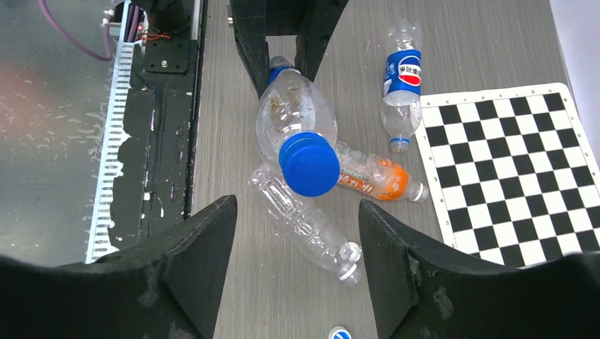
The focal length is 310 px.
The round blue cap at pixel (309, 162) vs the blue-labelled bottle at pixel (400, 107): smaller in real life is the round blue cap.
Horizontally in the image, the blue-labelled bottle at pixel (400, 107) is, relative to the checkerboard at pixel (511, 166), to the left.
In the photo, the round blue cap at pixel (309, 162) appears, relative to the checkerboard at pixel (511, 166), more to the left.
